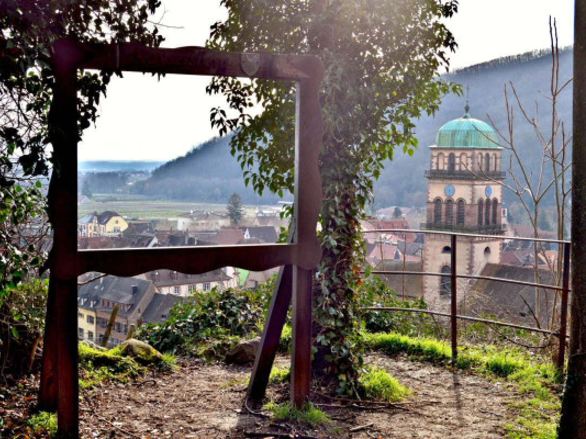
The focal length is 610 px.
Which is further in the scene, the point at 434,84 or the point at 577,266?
the point at 434,84

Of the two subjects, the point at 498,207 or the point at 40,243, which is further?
the point at 498,207

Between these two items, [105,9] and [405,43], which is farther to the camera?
[405,43]

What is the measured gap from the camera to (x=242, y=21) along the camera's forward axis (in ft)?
15.5

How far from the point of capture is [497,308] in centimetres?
699

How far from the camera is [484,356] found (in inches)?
220

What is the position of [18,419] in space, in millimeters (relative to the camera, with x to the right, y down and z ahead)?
(-1721, 1254, 3846)

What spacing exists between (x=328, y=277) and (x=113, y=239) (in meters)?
1.62

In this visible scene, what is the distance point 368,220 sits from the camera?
4.91 metres

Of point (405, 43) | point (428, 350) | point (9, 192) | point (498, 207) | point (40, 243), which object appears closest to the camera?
point (9, 192)

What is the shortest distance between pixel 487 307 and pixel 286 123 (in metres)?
3.57

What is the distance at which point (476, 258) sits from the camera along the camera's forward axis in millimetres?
55600

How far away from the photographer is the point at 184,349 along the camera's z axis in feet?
20.1

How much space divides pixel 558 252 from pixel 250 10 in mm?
3743

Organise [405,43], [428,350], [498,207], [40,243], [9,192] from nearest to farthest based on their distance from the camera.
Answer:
1. [9,192]
2. [40,243]
3. [405,43]
4. [428,350]
5. [498,207]

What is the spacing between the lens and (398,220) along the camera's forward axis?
21.9 meters

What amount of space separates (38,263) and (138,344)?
7.32 ft

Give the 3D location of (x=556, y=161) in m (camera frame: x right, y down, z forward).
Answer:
(2.55, -0.56, 5.94)

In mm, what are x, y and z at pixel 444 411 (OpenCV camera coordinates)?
(1082, 1371, 4389)

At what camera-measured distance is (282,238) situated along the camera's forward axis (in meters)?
4.85

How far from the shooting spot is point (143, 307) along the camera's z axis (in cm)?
734

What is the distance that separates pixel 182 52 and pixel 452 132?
142 feet

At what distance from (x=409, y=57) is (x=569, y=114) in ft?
67.4
